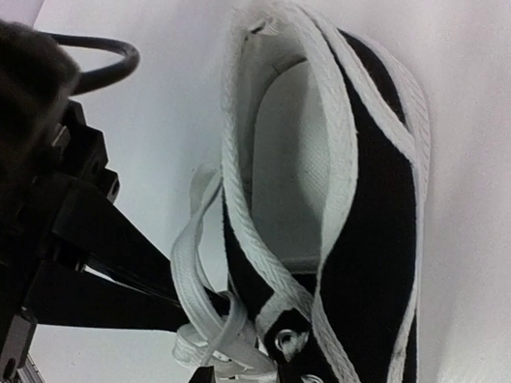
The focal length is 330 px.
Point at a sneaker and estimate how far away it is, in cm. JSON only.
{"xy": [367, 142], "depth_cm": 8.1}
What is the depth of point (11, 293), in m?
0.080
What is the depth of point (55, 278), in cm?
8.8
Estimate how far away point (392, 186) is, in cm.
8.5
